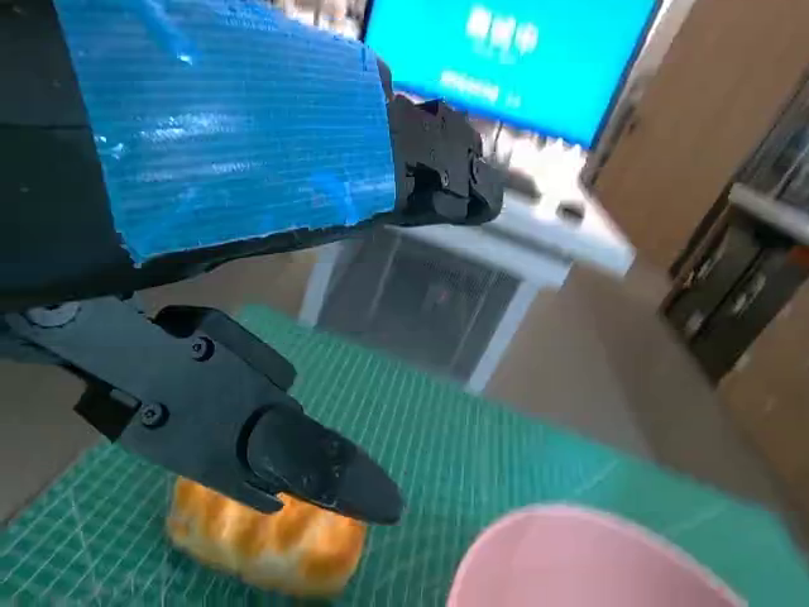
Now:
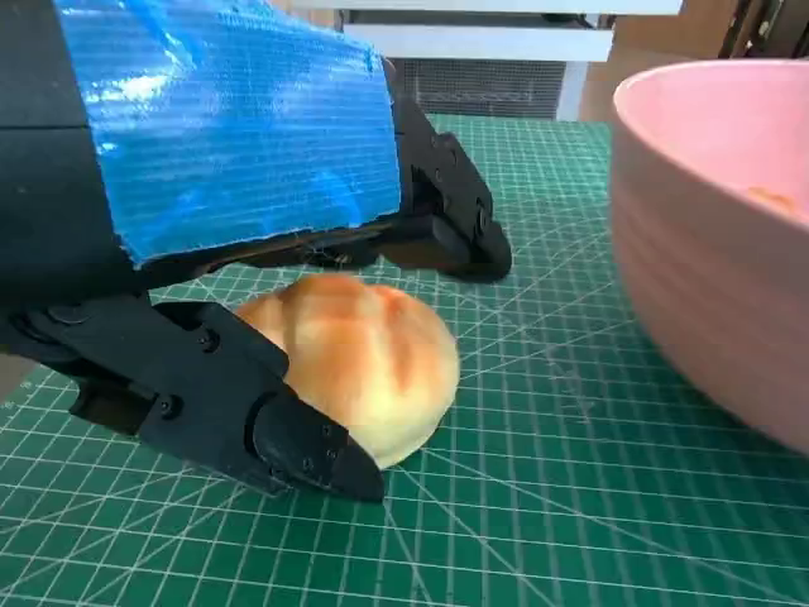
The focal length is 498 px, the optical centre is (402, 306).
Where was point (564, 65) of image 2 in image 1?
[522, 275]
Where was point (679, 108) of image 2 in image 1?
[522, 542]
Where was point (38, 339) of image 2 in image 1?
on the gripper
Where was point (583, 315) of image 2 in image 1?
out of view
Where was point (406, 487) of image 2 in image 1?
out of view
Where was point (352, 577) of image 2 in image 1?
out of view
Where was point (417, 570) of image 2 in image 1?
out of view
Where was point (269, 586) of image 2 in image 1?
out of view
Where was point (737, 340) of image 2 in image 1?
out of view
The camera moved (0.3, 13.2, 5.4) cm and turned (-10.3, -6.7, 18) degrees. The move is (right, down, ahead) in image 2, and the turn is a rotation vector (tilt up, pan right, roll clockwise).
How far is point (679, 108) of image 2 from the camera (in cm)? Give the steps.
In image 1: (522, 542)
Lens distortion: small
With the camera's turn undone = (522, 542) rotated by (10.3, 6.7, -18) degrees = (629, 393)
Shift in y = 393 - 108 = 285 px
Pixels from centre = 393 - 306 = 87 px
Depth = (focal length * move down - pixels from centre * move ahead) / shift = (498 * 13.2 - 87 * 5.4) / 285 = (6573.6 - 469.8) / 285 = 6103.8 / 285 = 21.4 cm
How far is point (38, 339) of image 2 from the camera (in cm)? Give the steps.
In image 1: it moves with the camera, so can't triangulate
Estimated depth ~ 6.3 cm
